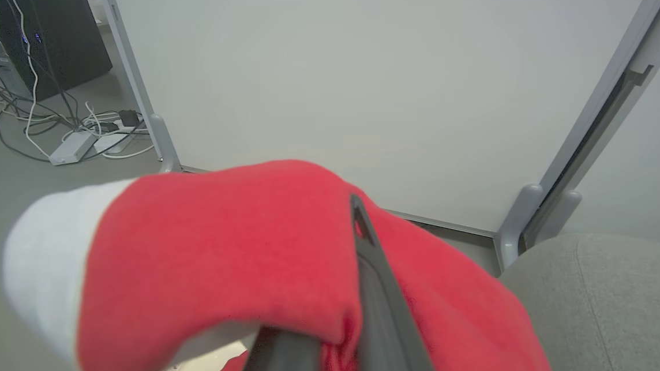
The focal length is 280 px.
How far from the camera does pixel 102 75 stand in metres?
1.671

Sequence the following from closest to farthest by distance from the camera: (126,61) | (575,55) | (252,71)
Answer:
(575,55) → (252,71) → (126,61)

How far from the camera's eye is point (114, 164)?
3.334ft

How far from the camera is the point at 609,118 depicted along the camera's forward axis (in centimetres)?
46.5

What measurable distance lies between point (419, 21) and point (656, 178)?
0.557 metres

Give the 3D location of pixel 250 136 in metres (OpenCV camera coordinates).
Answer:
(-0.205, -0.126, 0.732)

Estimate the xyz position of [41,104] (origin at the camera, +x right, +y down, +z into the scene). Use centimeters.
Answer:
(-137.2, -38.5, 132.4)

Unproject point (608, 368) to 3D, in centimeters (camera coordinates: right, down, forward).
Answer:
(24.6, 16.2, 22.1)

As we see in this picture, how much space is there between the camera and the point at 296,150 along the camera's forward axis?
0.715 meters

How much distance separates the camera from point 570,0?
0.389 meters

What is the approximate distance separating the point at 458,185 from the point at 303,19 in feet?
1.565

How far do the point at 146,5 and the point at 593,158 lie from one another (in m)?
0.971

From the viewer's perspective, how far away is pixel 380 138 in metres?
0.625

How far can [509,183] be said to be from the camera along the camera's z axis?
0.599 m

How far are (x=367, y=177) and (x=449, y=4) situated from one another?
391mm

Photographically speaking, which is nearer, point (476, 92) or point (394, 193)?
point (476, 92)

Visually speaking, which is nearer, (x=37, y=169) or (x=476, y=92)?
(x=476, y=92)

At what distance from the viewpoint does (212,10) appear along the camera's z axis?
56.4 cm

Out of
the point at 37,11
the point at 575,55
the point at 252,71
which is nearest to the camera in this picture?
the point at 575,55

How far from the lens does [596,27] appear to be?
1.301ft

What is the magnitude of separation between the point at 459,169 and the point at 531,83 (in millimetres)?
213

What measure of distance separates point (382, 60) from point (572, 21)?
302 millimetres

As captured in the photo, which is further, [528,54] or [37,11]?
[37,11]
